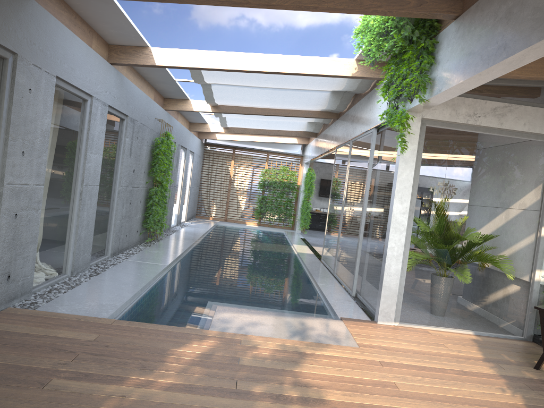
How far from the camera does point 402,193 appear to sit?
5.94 meters

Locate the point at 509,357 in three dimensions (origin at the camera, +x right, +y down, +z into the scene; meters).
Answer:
(2.63, 1.71, 5.23)

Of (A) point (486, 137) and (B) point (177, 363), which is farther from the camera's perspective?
(A) point (486, 137)

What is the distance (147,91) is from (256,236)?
7.33 meters

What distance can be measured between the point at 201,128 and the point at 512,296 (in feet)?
37.5

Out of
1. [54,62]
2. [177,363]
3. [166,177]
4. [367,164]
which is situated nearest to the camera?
[177,363]

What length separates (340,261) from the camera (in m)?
8.95

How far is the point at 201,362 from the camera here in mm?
3967

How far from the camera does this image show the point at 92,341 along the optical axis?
13.5ft

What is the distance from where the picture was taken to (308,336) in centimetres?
509

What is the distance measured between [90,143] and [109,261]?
2.28 m

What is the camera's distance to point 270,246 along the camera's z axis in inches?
524

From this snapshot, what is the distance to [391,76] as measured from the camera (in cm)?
632

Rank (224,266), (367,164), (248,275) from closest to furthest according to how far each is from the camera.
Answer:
(367,164), (248,275), (224,266)

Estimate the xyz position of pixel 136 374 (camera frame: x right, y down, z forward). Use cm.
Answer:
(-103, 129, 356)

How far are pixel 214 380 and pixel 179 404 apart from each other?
479 millimetres

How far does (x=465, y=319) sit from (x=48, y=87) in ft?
18.7

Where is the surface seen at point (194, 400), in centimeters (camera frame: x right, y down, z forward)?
(-54, 136, 326)

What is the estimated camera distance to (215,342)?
14.8 ft

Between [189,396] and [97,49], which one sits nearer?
[189,396]

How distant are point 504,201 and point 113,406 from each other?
5177mm

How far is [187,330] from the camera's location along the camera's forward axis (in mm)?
4771

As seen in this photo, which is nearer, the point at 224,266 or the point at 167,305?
the point at 167,305
